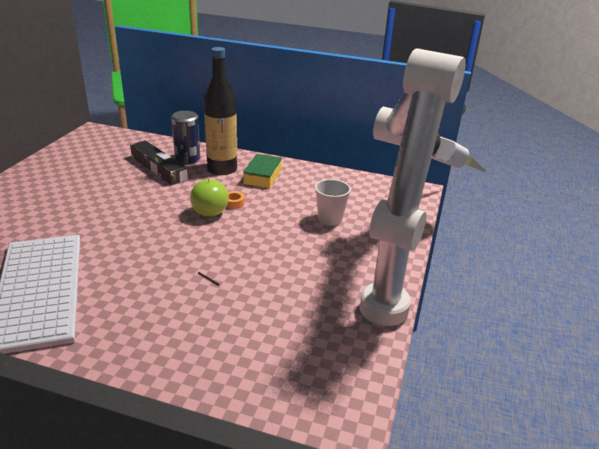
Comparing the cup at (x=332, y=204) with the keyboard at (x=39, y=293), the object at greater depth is the cup.
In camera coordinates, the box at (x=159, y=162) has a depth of 1.37 metres.
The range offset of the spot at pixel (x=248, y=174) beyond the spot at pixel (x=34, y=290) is 0.37 metres.
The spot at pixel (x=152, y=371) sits 0.86 metres from the camera.
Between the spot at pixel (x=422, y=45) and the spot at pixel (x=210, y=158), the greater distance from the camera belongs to the spot at pixel (x=422, y=45).
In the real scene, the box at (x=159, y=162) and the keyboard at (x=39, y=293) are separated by 0.49 metres, point to point.
